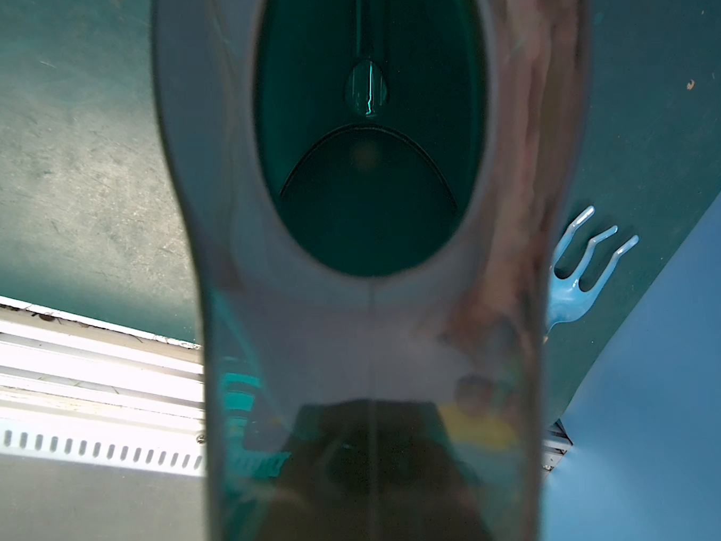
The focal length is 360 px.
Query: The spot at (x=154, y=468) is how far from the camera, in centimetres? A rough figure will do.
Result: 36 centimetres
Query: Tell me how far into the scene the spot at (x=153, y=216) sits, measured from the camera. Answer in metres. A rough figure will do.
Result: 0.26 metres
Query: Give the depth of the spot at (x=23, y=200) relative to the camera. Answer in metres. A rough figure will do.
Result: 0.24 metres
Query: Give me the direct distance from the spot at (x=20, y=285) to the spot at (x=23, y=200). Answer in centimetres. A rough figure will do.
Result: 6 centimetres
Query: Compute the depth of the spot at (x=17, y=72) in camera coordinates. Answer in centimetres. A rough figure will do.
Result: 21 centimetres
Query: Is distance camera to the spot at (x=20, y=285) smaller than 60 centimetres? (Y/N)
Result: Y
